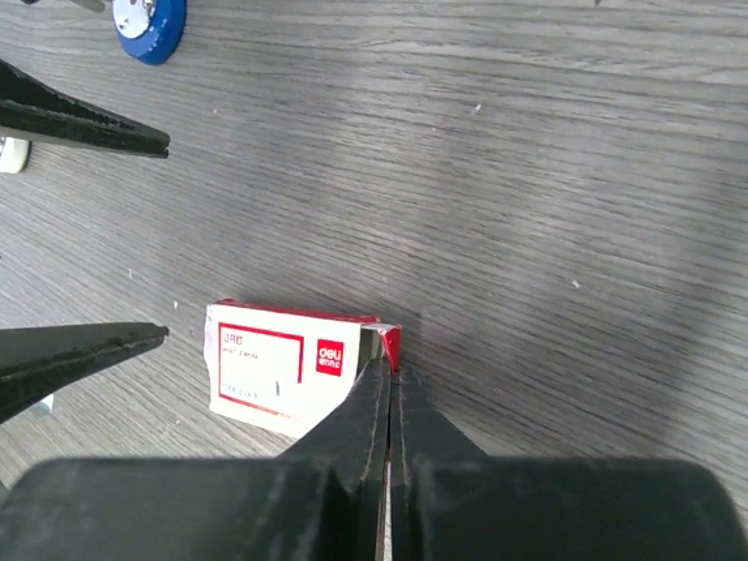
- the red-and-white cardboard staple box at (283, 365) distance (gripper tips): 3.2 cm
